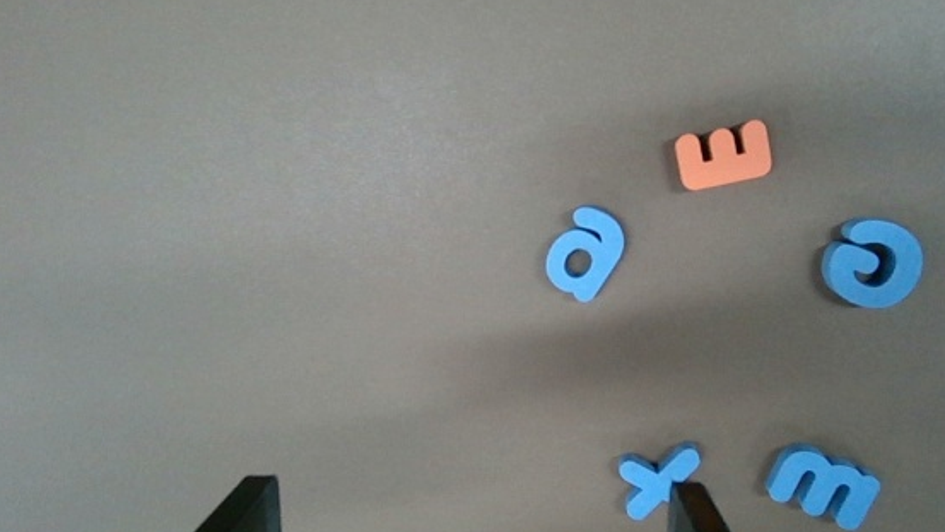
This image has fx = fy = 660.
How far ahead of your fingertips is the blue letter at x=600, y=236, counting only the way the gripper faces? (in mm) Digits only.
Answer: 91
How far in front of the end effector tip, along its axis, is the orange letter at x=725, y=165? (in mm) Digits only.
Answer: 83
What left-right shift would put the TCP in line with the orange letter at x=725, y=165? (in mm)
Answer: 86 to the right
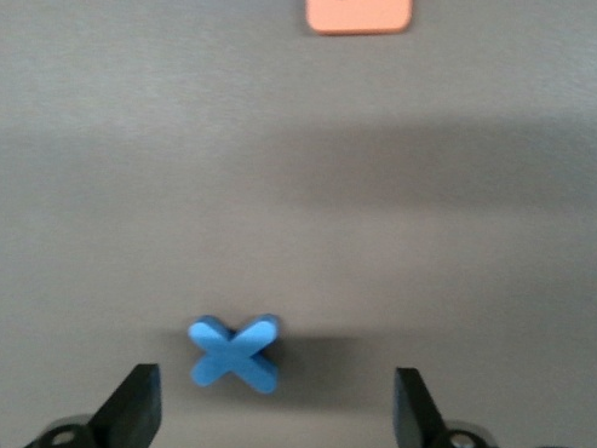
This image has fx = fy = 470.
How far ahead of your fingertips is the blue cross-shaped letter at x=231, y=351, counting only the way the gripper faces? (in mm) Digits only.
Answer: 10
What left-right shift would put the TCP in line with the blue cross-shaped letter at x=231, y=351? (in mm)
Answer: 17 to the left
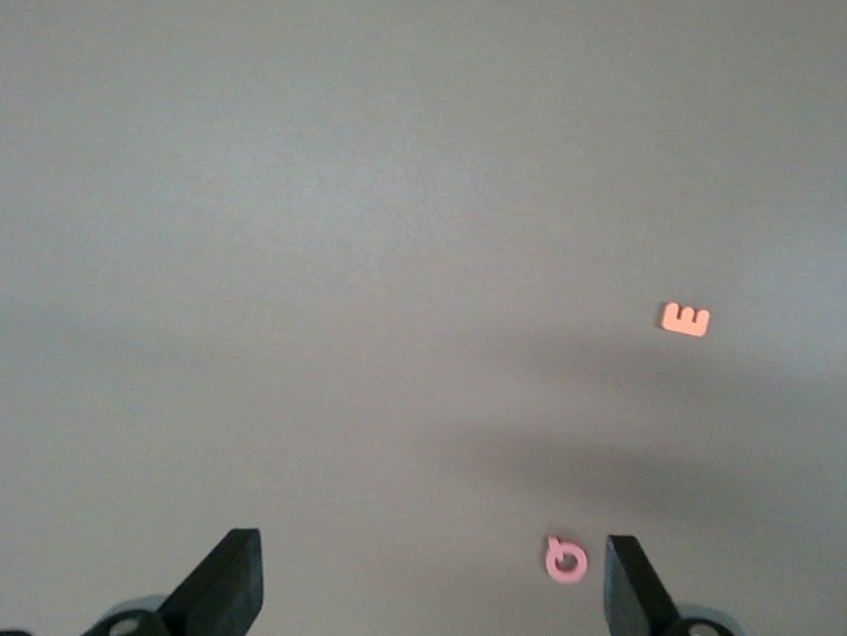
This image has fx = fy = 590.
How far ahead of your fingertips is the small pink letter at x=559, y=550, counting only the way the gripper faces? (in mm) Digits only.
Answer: 290
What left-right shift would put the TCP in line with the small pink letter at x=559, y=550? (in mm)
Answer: 80 to the right
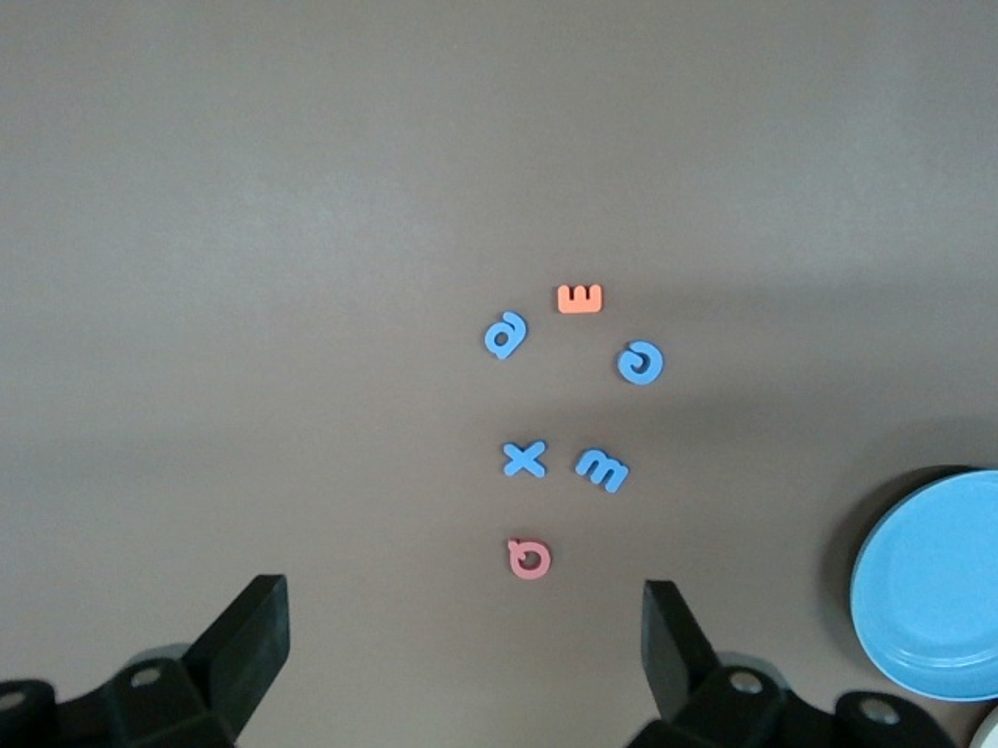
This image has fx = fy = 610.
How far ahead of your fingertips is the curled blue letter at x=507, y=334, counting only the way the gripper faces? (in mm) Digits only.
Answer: 300
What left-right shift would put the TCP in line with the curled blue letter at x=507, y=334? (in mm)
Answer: 13 to the right
